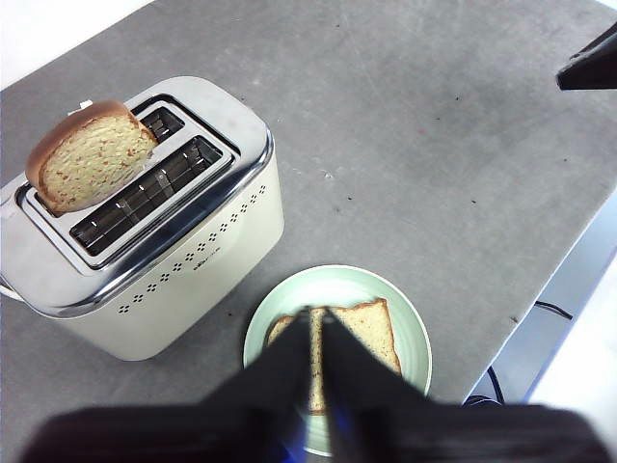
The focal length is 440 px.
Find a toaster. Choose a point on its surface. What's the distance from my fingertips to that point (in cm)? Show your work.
Where the fingertips would meet: pixel (315, 320), depth ≈ 13.3 cm
Toaster: pixel (125, 270), depth ≈ 34.0 cm
Forward = object depth - fingertip depth = 34.0 - 13.3 = 20.7 cm
Right of the fingertips ≈ -14.7 cm
Down from the fingertips ≈ 0.3 cm
Straight-line distance = sqrt(forward^2 + right^2 + down^2) = sqrt(20.7^2 + (-14.7)^2 + 0.3^2) = 25.4 cm
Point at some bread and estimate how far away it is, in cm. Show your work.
Location: (99, 147)
Edge pixels: (39, 197), (135, 117)
Size in the image = sqrt((135 - 39)^2 + (197 - 117)^2) = 125 px
Actual size ≈ 10.1 cm
Depth = focal length * actual size / size in the image = 440 * 10.1 / 125 = 35.6 cm
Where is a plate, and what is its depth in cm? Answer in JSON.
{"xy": [326, 285], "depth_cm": 51.5}
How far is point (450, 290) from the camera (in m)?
0.521
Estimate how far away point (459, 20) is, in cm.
75.3
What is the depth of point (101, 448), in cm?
5.2
